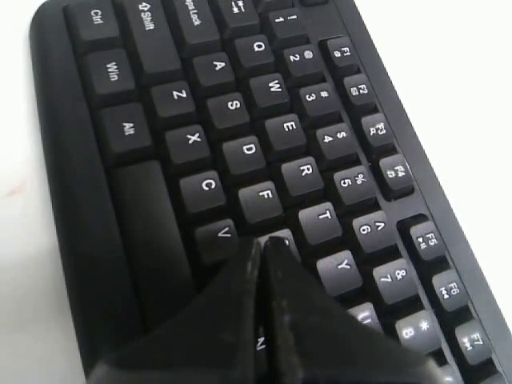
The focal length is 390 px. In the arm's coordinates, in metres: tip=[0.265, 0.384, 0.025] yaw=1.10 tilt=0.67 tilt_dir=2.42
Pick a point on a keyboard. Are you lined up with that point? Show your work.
Keyboard: at (206, 123)
Spot straight below the gripper: (249, 287)
Offset right in the image ≈ -0.017 m
Offset up in the image ≈ 0.061 m
Image right, in the arm's axes = (cos(yaw), sin(yaw)) = (cos(1.10), sin(1.10)) = (0.454, 0.891)
Image up, in the arm's axes = (-sin(yaw), cos(yaw)) = (-0.891, 0.454)
Move = offset right * image right + offset up * image up = -0.017 * (0.454, 0.891) + 0.061 * (-0.891, 0.454) = (-0.062, 0.013) m
Target = tip + move = (0.265, 0.384) + (-0.062, 0.013) = (0.203, 0.397) m
Distance to move = sqrt((-0.062)^2 + 0.013^2) = 0.063 m
Lined up (within 0.02 m)? 0.063 >= 0.02, so no
